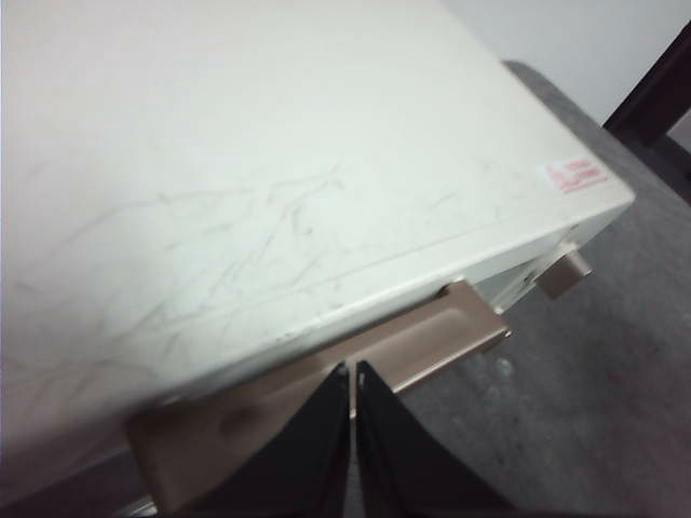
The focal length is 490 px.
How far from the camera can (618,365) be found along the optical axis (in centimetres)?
49.7

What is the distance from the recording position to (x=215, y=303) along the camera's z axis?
0.14 m

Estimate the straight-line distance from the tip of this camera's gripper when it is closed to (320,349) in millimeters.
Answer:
44

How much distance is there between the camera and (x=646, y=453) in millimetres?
435

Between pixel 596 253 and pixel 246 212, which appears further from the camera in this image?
pixel 596 253

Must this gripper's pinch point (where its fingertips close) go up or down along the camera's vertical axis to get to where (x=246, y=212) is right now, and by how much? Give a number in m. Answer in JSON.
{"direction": "up", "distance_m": 0.046}

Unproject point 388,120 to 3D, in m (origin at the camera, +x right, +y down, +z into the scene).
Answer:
(0.016, -0.066, 0.232)

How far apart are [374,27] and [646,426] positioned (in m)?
0.42

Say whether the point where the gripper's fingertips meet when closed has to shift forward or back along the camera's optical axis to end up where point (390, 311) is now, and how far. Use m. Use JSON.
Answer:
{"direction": "forward", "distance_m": 0.056}

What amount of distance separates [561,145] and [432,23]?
0.400 feet

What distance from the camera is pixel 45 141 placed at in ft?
0.52

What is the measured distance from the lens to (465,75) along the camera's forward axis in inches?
11.49

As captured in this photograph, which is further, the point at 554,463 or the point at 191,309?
the point at 554,463

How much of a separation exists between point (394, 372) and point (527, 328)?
362 millimetres

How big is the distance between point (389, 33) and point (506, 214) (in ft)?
0.47

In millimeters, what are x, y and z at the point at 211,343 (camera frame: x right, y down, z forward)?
(-38, 23, 132)

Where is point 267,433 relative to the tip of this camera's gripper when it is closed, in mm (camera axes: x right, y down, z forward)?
(-25, 17, 10)

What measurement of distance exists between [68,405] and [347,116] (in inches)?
6.33

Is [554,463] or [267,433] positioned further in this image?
[554,463]

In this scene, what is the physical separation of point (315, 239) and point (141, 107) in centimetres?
8.3

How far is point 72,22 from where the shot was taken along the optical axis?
20.2 centimetres

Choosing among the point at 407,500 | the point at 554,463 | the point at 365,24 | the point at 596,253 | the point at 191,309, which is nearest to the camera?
the point at 407,500

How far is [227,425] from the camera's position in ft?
0.43

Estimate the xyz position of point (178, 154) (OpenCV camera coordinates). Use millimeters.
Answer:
(-62, -37, 173)

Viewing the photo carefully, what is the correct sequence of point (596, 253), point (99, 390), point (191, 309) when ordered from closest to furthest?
point (99, 390), point (191, 309), point (596, 253)

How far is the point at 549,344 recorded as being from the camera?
0.48 metres

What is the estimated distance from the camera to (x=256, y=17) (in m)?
0.25
